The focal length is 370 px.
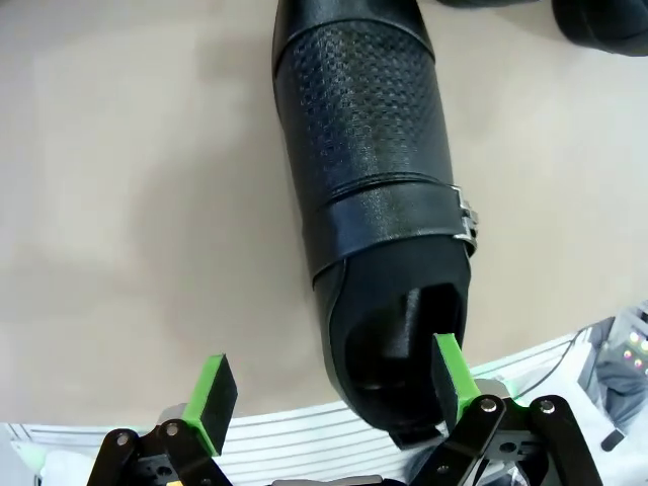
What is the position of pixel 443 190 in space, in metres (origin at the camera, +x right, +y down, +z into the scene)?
(0.047, -0.023, 0.141)

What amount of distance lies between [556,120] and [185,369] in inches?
12.80

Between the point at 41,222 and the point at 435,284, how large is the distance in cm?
21.9

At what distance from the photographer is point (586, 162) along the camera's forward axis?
247 millimetres

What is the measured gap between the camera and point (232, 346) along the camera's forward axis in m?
0.238

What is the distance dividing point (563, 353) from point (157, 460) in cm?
69.0

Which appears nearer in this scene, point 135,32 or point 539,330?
point 135,32

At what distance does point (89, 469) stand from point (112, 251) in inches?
17.79

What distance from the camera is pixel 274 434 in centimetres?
47.9

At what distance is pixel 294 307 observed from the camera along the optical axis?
0.776 feet

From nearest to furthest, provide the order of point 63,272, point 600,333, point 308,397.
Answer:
point 63,272
point 308,397
point 600,333

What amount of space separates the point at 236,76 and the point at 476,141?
0.499ft

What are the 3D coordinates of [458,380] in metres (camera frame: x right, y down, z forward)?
(0.042, 0.042, 0.108)

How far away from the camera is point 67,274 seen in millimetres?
192

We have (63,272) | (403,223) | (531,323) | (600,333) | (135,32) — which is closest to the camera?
(403,223)

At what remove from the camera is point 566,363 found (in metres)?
0.563

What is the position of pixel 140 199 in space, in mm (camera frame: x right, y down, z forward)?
(-104, -28, 187)

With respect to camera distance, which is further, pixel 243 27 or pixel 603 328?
pixel 603 328

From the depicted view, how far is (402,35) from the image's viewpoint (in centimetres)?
14.4

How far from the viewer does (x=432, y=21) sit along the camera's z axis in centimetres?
18.2

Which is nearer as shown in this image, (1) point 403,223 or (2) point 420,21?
(1) point 403,223

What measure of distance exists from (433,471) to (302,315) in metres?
0.172

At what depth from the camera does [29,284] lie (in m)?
0.186
